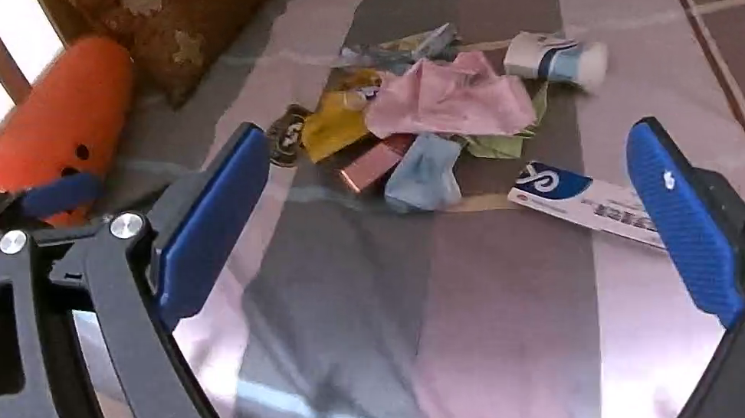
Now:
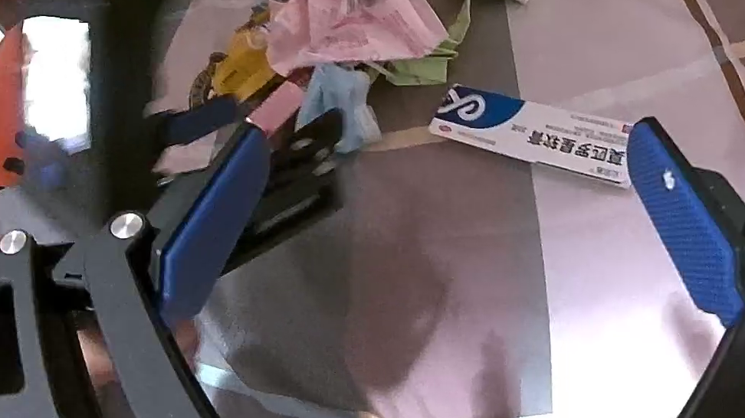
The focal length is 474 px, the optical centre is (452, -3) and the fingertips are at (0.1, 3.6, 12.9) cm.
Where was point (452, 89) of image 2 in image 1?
[529, 164]
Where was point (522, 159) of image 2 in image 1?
[588, 227]
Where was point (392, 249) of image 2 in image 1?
[465, 295]
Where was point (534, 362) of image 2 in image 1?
[585, 393]
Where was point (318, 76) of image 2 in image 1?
[420, 142]
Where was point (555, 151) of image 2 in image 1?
[617, 222]
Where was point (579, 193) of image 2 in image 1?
[635, 257]
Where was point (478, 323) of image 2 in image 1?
[537, 359]
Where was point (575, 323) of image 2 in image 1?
[624, 362]
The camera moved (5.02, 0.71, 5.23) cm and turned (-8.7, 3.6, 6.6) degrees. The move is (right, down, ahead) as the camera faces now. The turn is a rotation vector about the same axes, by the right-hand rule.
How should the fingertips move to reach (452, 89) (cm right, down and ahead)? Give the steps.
Same point in image 1: (529, 164)
Lens distortion: too large to triangulate
Depth ≈ 32.3 cm
Right of the camera = (x − centre x) × depth ÷ focal length = (452 − 452) × 32.3 ÷ 474 = 0.0 cm
Down from the camera = (y − centre y) × depth ÷ focal length = (89 − (-3)) × 32.3 ÷ 474 = 6.3 cm
From the fingertips = (right, down, depth) − fingertips = (0.0, 6.3, 32.3) − (0.1, 3.6, 12.9) = (-0.1, 2.7, 19.4) cm
If I closed now, would that point be between the fingertips? no
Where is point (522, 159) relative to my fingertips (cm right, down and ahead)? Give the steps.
Same point in image 1: (588, 227)
Lens distortion: too large to triangulate
Depth ≈ 27.1 cm
Right of the camera ≈ 4.2 cm
Down from the camera ≈ 9.8 cm
From the fingertips = (right, down, depth) − fingertips = (4.2, 9.8, 27.1) − (0.1, 3.6, 12.9) = (4.1, 6.2, 14.2) cm
If I closed now, would that point be between the fingertips? no
